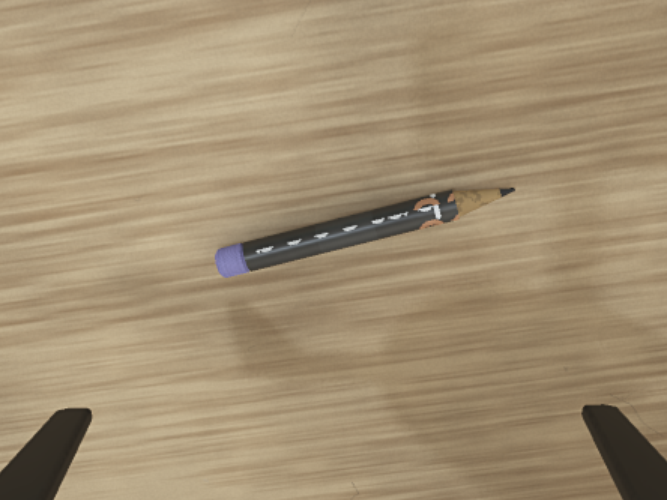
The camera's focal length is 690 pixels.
Out of the point at (39,71) and the point at (519,349), which one is the farther away?
[a] the point at (39,71)
[b] the point at (519,349)
-> b
Quick one: the point at (320,424) or the pen seen at (352,230), which is farther out from the camera?
[a] the point at (320,424)
[b] the pen seen at (352,230)
-> a
Guess how far the point at (663,179) is from the lens.
[a] 21.5 centimeters
[b] 12.1 centimeters
-> a
Give me the depth of the point at (358,422).
[a] 26.0 centimeters
[b] 11.3 centimeters
[c] 17.2 centimeters
[d] 39.3 centimeters
-> a
camera to the point at (293,108) distance pls
[a] 13.9 centimeters
[b] 9.4 centimeters
[c] 6.4 centimeters
[d] 20.5 centimeters
-> d
I'd like the distance from the camera to the point at (134,233).
[a] 13.8 centimeters
[b] 8.5 centimeters
[c] 22.4 centimeters
-> c
How long would a straight line from the pen seen at (352,230) to the point at (39,71) be?
[a] 10.2 centimeters
[b] 3.4 centimeters
[c] 1.9 centimeters
[d] 5.9 centimeters
-> a
